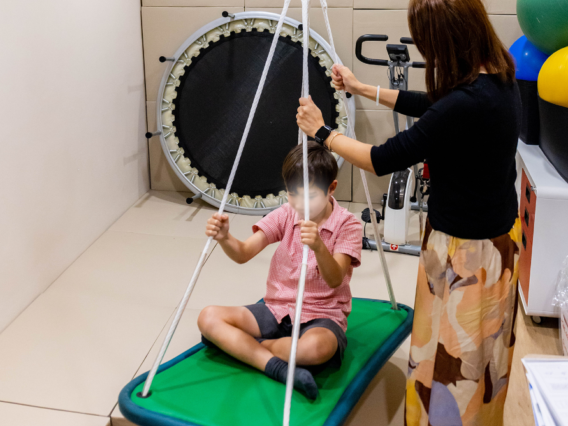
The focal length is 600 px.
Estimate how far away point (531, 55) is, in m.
2.992
